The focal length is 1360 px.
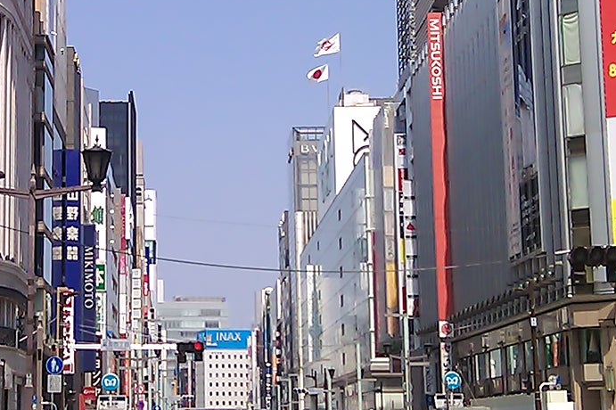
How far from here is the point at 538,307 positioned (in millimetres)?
70666

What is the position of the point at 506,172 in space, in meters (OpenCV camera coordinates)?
(11.19, -1.85, 77.63)

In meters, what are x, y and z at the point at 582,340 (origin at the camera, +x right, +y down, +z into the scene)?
(12.72, 6.31, 64.27)

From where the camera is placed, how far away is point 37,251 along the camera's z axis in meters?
79.0

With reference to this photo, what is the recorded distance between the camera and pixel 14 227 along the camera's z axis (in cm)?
6823

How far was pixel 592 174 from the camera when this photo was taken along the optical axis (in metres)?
63.9

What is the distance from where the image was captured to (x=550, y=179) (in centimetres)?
6741

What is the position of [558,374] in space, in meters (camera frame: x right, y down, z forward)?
(12.11, 8.23, 67.05)

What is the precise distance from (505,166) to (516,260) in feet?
20.0

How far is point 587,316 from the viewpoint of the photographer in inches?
2497

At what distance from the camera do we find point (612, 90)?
62358mm

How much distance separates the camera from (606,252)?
33.4 meters

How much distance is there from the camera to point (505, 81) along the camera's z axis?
77.3m

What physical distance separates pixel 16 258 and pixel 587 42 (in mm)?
29824
